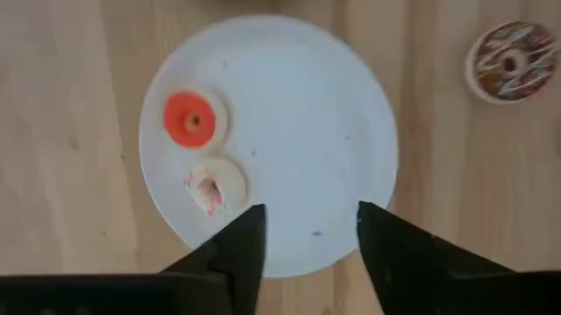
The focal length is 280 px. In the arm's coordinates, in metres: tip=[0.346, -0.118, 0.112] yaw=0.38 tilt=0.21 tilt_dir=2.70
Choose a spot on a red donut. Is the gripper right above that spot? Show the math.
Red donut: pixel (190, 118)
Spot straight below the gripper: (317, 157)
Offset right in the image ≈ -0.097 m
Offset up in the image ≈ 0.030 m
Image right, in the arm's axes = (cos(yaw), sin(yaw)) = (cos(0.38), sin(0.38)) = (0.929, 0.371)
Image up, in the arm's axes = (-sin(yaw), cos(yaw)) = (-0.371, 0.929)
Move = offset right × image right + offset up × image up = -0.097 × (0.929, 0.371) + 0.030 × (-0.371, 0.929) = (-0.101, -0.008) m
New position = tip + move = (0.346, -0.118) + (-0.101, -0.008) = (0.245, -0.126) m
Length of the move = √((-0.101)² + (-0.008)²) = 0.101 m
Lined up (within 0.02 m)? 0.101 ≥ 0.02, so no
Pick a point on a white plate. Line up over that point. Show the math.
White plate: pixel (351, 131)
Spot straight below the gripper: (317, 157)
Offset right in the image ≈ 0.024 m
Offset up in the image ≈ 0.020 m
Image right, in the arm's axes = (cos(yaw), sin(yaw)) = (cos(0.38), sin(0.38)) = (0.929, 0.371)
Image up, in the arm's axes = (-sin(yaw), cos(yaw)) = (-0.371, 0.929)
Move = offset right × image right + offset up × image up = 0.024 × (0.929, 0.371) + 0.020 × (-0.371, 0.929) = (0.015, 0.027) m
New position = tip + move = (0.346, -0.118) + (0.015, 0.027) = (0.361, -0.091) m
Length of the move = √(0.015² + 0.027²) = 0.031 m
Lined up to begin with (within 0.02 m)? 0.031 ≥ 0.02, so no
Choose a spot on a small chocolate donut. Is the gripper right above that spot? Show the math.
Small chocolate donut: pixel (511, 59)
Spot straight below the gripper: (317, 157)
Offset right in the image ≈ 0.120 m
Offset up in the image ≈ 0.067 m
Image right, in the arm's axes = (cos(yaw), sin(yaw)) = (cos(0.38), sin(0.38)) = (0.929, 0.371)
Image up, in the arm's axes = (-sin(yaw), cos(yaw)) = (-0.371, 0.929)
Move = offset right × image right + offset up × image up = 0.120 × (0.929, 0.371) + 0.067 × (-0.371, 0.929) = (0.087, 0.107) m
New position = tip + move = (0.346, -0.118) + (0.087, 0.107) = (0.433, -0.011) m
Length of the move = √(0.087² + 0.107²) = 0.138 m
Lined up (within 0.02 m)? 0.138 ≥ 0.02, so no
